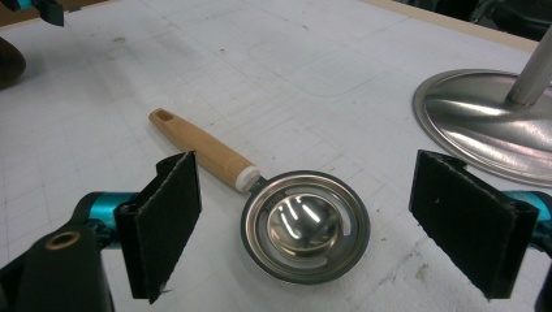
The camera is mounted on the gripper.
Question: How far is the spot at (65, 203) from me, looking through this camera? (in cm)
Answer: 19.5cm.

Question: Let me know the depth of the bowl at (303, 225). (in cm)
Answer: 16.1cm.

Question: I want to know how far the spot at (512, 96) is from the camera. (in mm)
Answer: 223mm.

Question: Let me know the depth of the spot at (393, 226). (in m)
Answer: 0.168m.

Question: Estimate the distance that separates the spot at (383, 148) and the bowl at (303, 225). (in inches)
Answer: 3.7in.

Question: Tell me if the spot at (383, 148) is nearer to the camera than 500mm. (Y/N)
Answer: Y.

